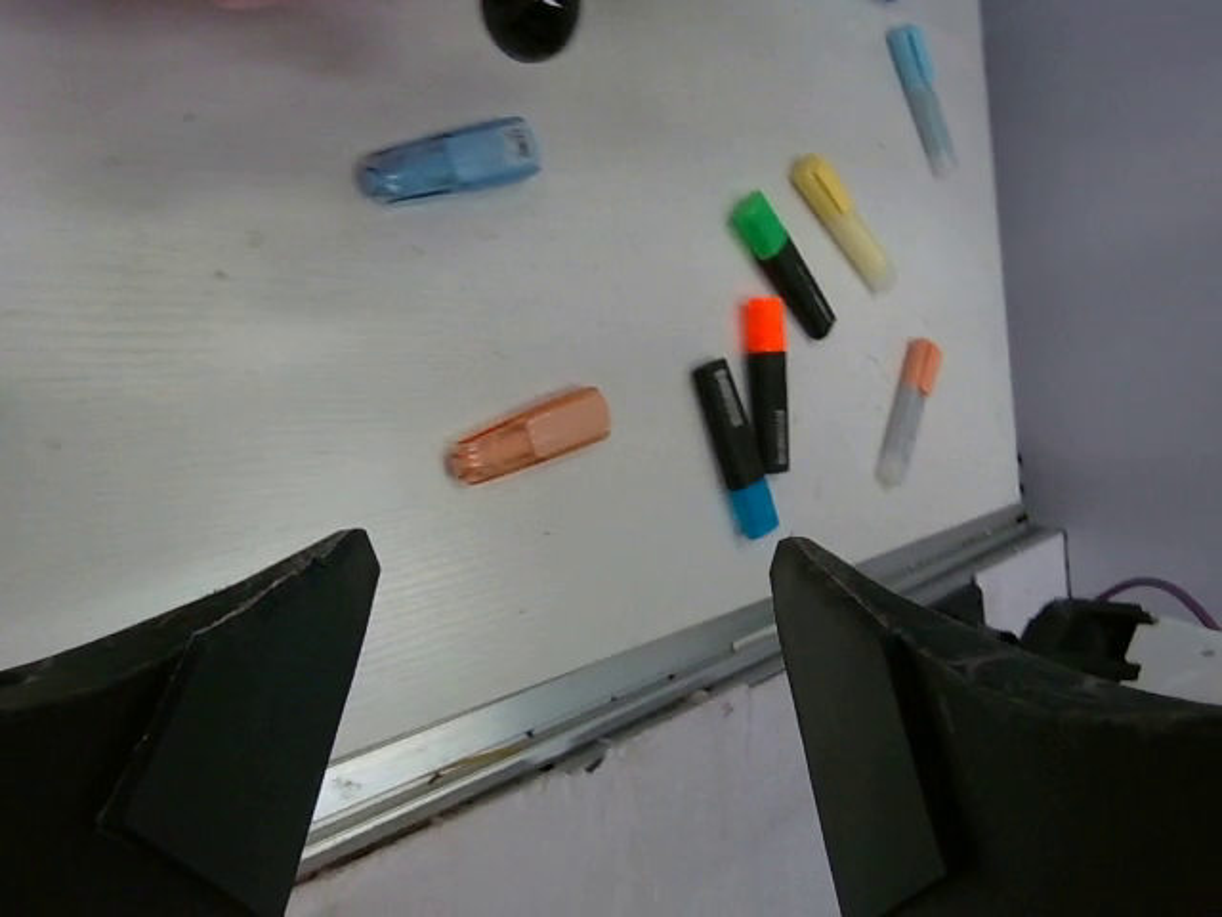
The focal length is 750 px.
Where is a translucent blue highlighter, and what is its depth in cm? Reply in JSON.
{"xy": [489, 153], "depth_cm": 32.6}
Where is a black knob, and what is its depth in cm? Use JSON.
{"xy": [531, 29], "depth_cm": 21.8}
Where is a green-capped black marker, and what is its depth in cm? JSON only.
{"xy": [753, 218], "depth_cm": 43.8}
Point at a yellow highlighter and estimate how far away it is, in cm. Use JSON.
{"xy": [812, 172], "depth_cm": 47.6}
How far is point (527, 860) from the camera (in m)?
0.345
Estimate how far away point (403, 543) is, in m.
0.313
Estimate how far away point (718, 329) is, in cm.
43.8
